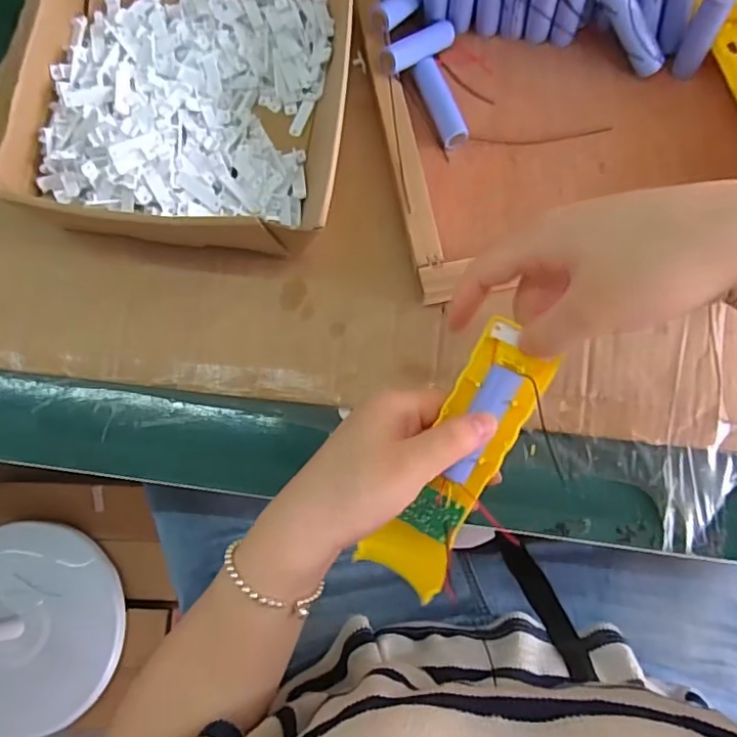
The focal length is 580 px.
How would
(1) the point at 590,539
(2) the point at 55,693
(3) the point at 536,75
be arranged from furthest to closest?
1. (2) the point at 55,693
2. (3) the point at 536,75
3. (1) the point at 590,539

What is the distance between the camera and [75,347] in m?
0.43

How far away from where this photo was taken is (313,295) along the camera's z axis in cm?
42.3

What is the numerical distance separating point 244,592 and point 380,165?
31.5 cm

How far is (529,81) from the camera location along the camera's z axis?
1.477ft

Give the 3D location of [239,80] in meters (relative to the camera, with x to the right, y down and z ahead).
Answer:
(-0.098, -0.215, 0.447)

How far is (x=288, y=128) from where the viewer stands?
1.481ft

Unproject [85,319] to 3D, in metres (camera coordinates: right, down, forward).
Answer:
(-0.218, -0.037, 0.438)

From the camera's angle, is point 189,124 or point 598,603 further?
point 598,603

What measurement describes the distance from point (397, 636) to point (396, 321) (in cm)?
23.1

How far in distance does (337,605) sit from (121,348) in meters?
0.28

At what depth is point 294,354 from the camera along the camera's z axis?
1.376 ft

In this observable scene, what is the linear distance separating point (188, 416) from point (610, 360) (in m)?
0.30

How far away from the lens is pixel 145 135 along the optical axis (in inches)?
16.23

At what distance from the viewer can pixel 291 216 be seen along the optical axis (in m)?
0.41

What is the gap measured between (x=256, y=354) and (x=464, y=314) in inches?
6.46

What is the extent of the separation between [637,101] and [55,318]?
45.6 cm

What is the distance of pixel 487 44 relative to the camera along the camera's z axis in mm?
463

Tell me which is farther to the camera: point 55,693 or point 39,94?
point 55,693

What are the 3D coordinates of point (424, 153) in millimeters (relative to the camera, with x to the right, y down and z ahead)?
(39, -154, 435)

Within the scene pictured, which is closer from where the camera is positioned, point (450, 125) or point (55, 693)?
point (450, 125)

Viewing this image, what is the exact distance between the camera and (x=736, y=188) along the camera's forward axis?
24.1cm

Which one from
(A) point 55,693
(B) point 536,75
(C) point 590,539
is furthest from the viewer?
(A) point 55,693
